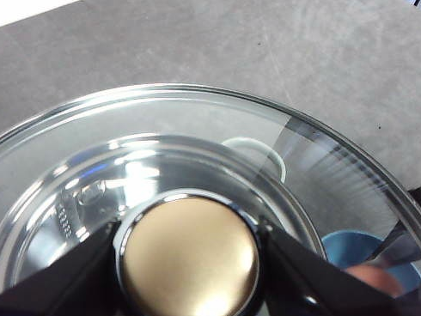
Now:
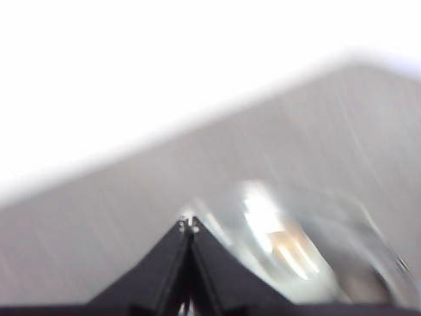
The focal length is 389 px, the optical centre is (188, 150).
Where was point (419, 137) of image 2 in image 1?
[347, 69]
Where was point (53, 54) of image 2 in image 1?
out of view
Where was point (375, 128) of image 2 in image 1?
[302, 55]
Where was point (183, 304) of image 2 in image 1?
on the gripper
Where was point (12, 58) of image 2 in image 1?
out of view
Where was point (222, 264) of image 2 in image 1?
on the gripper
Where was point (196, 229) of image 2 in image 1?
on the gripper
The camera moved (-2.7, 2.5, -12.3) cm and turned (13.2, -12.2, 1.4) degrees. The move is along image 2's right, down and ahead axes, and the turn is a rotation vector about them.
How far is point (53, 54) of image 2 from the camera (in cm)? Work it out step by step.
In image 1: out of view, so can't triangulate
Estimated depth ~ 72.0 cm
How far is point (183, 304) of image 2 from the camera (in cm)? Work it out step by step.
In image 1: it moves with the camera, so can't triangulate
Estimated depth ~ 11.3 cm
